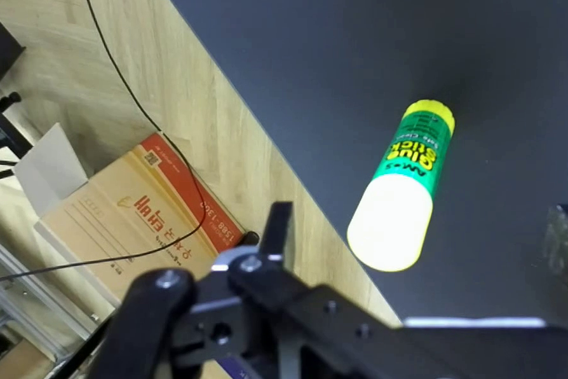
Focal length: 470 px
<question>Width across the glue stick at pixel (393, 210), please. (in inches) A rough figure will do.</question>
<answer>The glue stick at pixel (393, 210): about 1 in.</answer>
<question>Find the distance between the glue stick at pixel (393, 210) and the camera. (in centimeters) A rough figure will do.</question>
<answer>Roughly 19 cm.</answer>
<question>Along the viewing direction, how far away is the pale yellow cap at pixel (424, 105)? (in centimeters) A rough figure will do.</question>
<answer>26 cm or so.</answer>
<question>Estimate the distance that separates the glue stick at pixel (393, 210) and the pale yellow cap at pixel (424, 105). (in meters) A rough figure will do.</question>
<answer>The distance is about 0.09 m.</answer>
